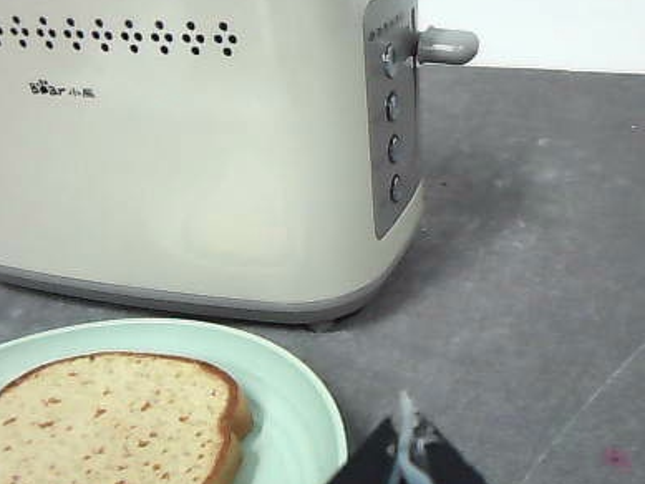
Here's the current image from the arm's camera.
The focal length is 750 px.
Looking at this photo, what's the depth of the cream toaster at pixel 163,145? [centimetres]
Approximately 33.2 centimetres
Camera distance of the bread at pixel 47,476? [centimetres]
Approximately 27.5 centimetres
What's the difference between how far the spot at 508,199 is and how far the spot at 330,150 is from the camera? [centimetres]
Approximately 16.6 centimetres
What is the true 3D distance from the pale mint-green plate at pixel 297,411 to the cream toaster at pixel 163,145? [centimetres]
Approximately 12.7 centimetres
